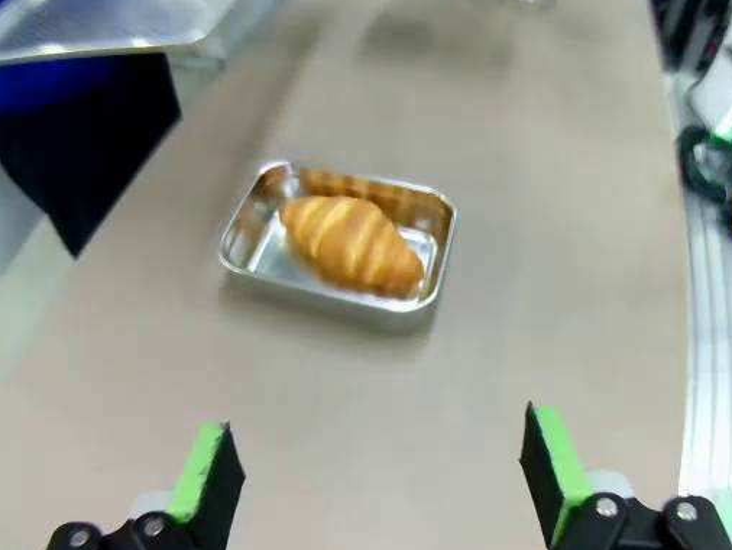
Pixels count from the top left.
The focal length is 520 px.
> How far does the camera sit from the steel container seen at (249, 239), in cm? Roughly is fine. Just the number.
47
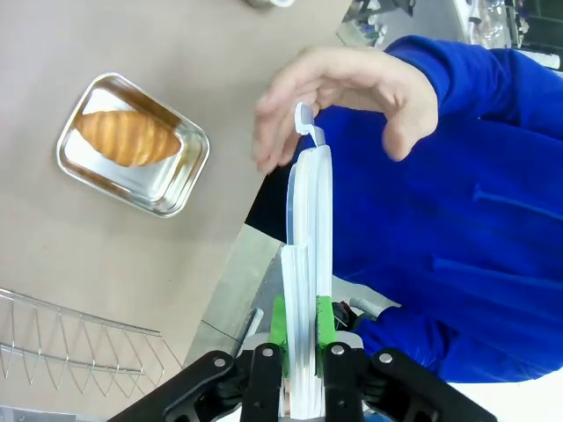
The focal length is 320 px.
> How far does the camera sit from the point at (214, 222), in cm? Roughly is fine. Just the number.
52
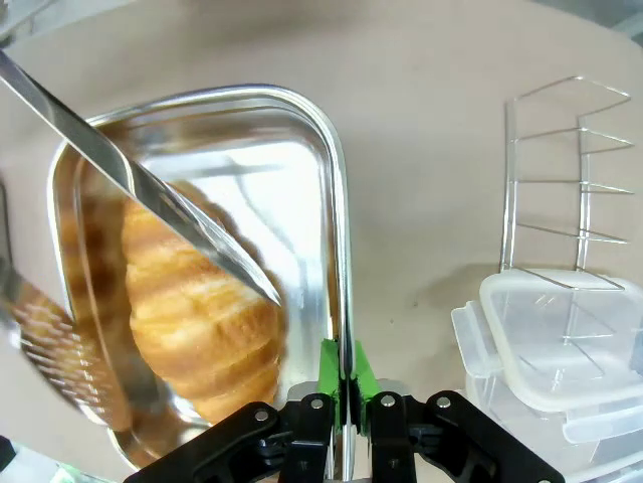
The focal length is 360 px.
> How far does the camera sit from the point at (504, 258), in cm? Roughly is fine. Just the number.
31
